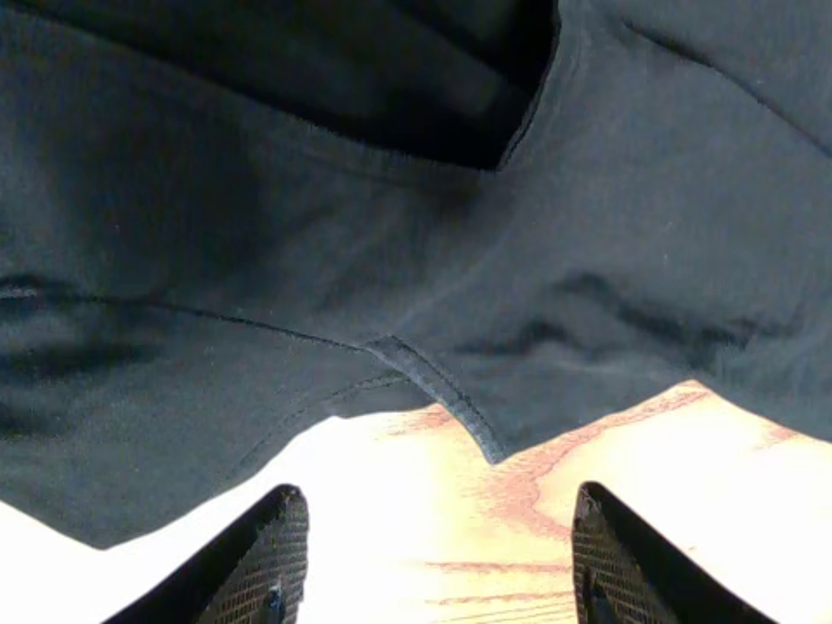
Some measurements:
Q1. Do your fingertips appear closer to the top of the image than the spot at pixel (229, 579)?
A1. yes

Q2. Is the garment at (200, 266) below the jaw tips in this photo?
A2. no

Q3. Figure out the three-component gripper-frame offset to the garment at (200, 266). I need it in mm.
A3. 57 mm left, 20 mm up, 62 mm forward

